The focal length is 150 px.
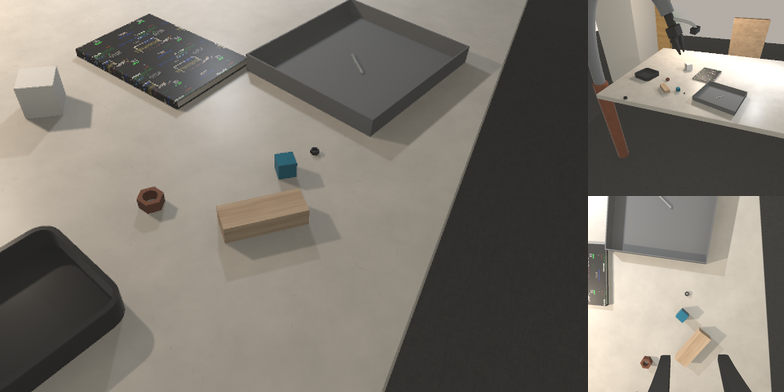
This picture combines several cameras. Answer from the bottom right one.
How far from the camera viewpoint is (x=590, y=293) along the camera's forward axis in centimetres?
35.6

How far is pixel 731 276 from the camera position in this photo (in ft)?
1.14

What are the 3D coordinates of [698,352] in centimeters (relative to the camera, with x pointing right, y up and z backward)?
(2.8, -13.5, -35.6)

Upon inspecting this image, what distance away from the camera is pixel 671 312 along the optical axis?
1.204 ft

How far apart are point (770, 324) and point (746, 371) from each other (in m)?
0.83

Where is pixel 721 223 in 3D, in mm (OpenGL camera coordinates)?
(74, 151, -331)

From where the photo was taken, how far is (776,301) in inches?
41.72

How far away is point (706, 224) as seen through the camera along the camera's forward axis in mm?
330

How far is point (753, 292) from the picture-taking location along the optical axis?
35.1 centimetres

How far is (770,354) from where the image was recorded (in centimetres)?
112.0

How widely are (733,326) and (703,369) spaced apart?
13.4cm

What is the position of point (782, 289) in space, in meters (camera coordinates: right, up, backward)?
(0.637, 0.029, -1.046)

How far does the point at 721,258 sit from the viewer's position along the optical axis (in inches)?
13.49

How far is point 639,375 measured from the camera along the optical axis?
15.68 inches

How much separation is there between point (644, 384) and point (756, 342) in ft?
1.01

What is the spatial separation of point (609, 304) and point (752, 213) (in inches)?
15.25
